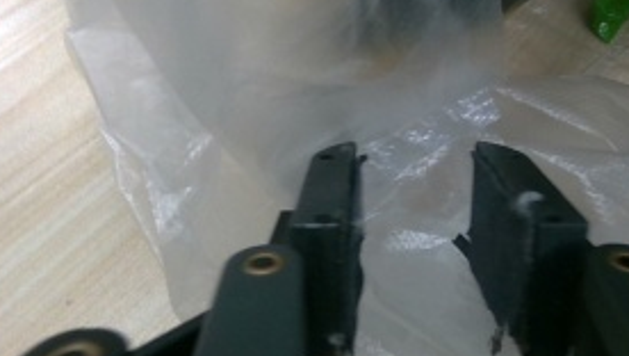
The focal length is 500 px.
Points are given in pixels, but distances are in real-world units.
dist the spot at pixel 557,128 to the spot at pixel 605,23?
~4.9 centimetres.
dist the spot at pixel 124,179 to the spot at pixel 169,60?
~5.0 centimetres.
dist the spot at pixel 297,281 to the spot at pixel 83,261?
~10.8 centimetres.
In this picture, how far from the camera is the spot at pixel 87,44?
~19.0 centimetres.
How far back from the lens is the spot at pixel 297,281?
~6.8 centimetres.
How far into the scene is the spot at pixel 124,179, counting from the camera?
~16.5 centimetres.
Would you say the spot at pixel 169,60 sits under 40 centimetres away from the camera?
Yep.
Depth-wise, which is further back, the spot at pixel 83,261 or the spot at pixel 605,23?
The spot at pixel 605,23.
